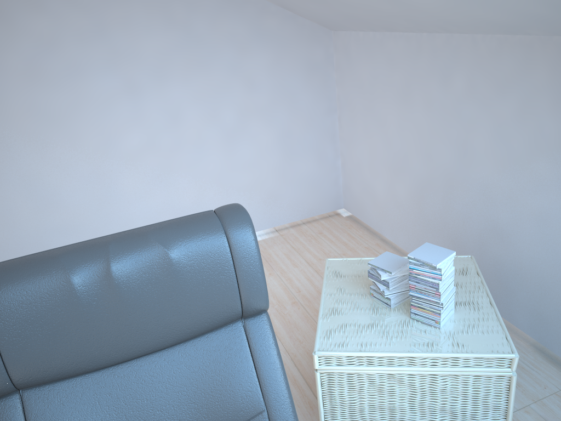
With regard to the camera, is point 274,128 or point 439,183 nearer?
point 439,183

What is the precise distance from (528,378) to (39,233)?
311cm

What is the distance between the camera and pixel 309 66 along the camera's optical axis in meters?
3.69

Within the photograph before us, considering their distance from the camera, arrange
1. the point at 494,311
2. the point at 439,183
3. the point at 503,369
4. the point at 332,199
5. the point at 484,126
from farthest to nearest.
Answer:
the point at 332,199 > the point at 439,183 > the point at 484,126 > the point at 494,311 > the point at 503,369

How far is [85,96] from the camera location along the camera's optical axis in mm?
3191

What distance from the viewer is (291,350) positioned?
2.66 metres

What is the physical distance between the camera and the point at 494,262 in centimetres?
260

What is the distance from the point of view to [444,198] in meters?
2.88

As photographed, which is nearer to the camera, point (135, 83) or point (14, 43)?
point (14, 43)

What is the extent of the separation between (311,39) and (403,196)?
1.37 meters

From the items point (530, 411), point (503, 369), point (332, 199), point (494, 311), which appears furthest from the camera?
point (332, 199)

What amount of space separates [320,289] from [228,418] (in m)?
2.00

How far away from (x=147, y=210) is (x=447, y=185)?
2.11 metres

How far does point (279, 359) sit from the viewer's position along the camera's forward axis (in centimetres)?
129

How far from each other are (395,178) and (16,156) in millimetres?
2514

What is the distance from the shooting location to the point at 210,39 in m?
3.36

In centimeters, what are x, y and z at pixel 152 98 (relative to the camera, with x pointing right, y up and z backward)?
(-89, 77, -335)

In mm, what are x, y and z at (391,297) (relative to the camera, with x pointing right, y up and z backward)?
(470, -368, -2058)

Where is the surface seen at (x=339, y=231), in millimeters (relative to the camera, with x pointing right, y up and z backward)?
(476, -170, -3925)

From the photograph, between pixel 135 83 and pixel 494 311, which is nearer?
pixel 494 311

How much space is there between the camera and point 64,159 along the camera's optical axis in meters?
3.27

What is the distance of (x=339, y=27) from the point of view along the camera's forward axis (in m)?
3.42

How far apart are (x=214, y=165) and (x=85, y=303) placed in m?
2.58
